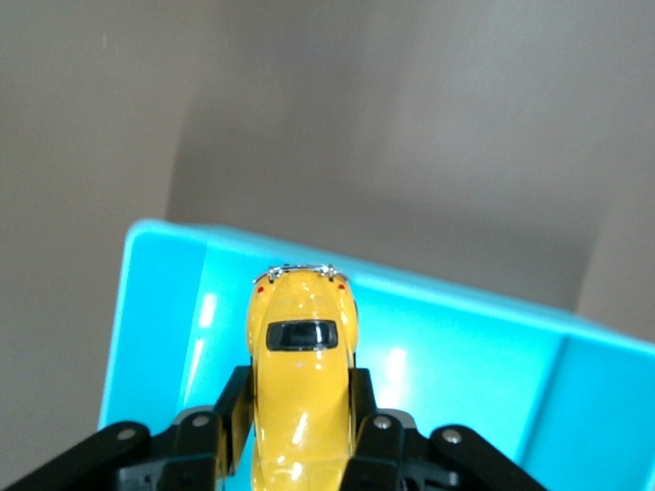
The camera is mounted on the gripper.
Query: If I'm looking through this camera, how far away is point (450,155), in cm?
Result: 29.6 centimetres from the camera.
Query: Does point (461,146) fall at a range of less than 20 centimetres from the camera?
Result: no
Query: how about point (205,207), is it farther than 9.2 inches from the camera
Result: yes
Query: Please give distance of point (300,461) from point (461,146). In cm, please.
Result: That's roughly 24.2 centimetres.
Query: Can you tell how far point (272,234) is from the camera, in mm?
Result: 315 millimetres.
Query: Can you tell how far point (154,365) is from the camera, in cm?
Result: About 28.2 centimetres.
